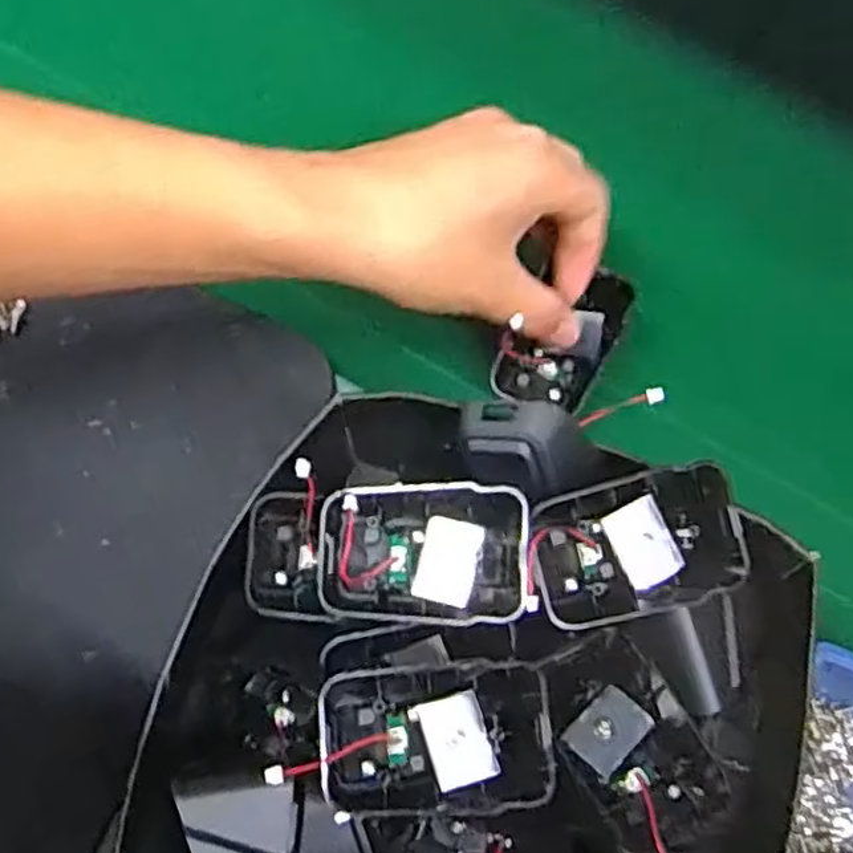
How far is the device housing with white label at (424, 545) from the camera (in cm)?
29.5
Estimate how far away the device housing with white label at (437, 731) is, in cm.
27.5
